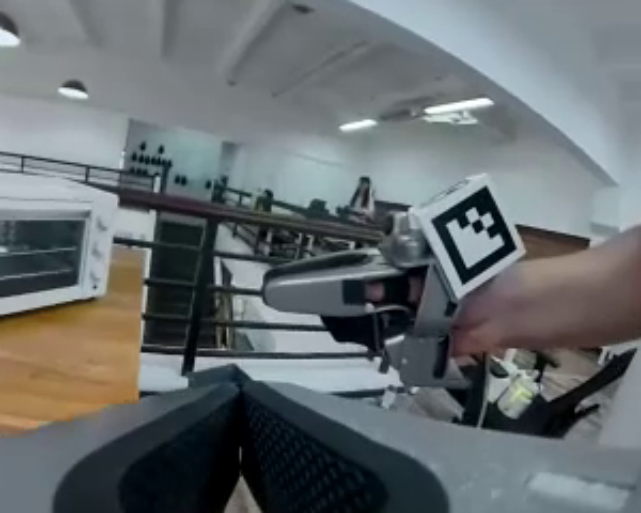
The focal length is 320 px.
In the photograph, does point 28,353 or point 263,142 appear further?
point 263,142

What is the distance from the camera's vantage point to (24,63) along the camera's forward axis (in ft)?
11.853

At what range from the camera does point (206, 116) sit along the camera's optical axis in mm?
5701

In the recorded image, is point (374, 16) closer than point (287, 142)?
Yes

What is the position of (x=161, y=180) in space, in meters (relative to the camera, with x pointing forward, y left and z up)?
(5.793, 3.166, 1.509)

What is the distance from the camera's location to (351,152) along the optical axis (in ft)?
23.179

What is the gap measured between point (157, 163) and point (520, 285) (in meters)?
6.831

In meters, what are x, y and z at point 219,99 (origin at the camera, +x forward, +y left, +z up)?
(5.711, 1.937, 3.147)

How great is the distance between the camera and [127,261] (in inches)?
40.27

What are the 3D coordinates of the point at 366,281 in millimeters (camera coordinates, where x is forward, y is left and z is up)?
(232, -32, -17)

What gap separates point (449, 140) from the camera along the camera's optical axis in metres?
5.666

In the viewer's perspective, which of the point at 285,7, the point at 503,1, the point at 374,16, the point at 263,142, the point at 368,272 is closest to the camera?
the point at 368,272

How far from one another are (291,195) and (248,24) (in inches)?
138.94

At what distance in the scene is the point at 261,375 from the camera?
5.848 ft

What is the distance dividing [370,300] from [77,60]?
694.5cm

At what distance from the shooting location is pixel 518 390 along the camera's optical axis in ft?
4.305

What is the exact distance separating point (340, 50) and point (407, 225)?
517.8 cm

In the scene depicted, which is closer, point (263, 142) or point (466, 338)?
point (466, 338)

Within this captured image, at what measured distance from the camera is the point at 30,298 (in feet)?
1.656

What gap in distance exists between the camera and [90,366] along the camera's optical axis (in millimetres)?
481

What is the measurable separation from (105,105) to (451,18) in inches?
229.19

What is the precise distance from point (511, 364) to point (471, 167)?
482.1 cm

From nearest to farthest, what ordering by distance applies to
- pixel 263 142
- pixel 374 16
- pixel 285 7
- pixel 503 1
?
1. pixel 374 16
2. pixel 503 1
3. pixel 285 7
4. pixel 263 142
